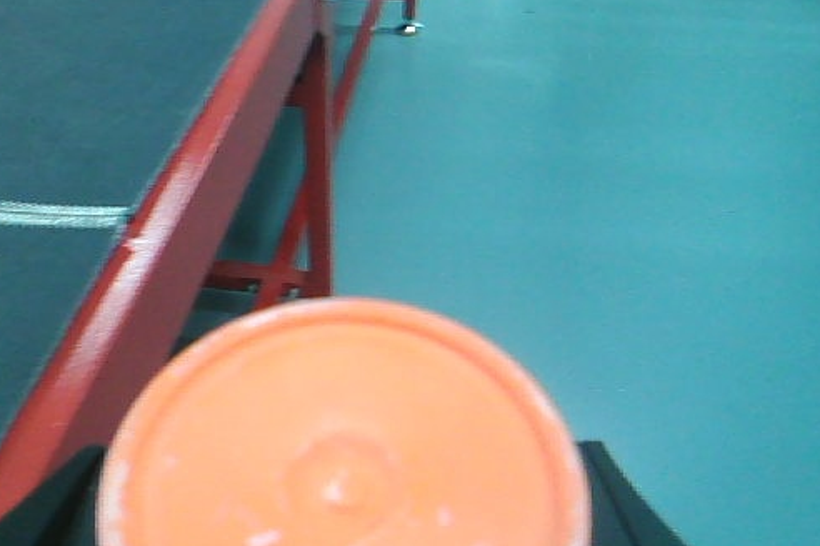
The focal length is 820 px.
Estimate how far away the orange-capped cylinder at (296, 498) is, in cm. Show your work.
True span ≈ 5.4 cm
Opposite edges: (99, 498), (587, 498)
Apparent span = 587 − 99 = 488 px
Depth = focal length × true span / apparent span = 820 × 5.4 / 488 = 9.1 cm
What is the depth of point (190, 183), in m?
0.58
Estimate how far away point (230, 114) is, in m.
0.69
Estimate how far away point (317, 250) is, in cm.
147.8
